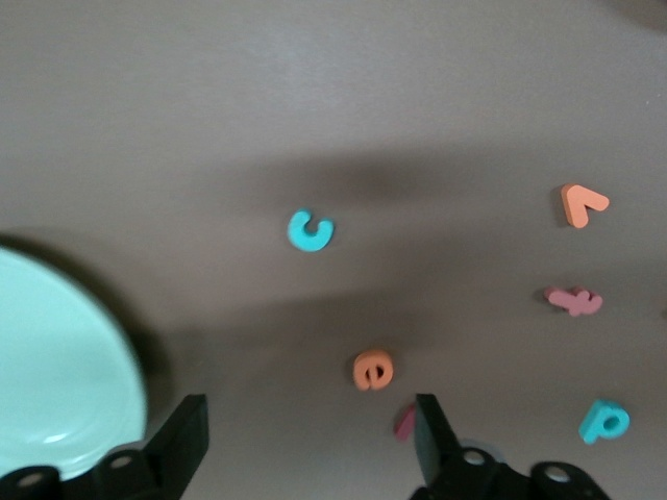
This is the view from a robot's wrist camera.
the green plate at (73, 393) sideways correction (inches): left: 6.4
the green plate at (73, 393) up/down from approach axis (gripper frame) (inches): down: 1.5
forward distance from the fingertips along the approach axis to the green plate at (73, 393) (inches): 3.8
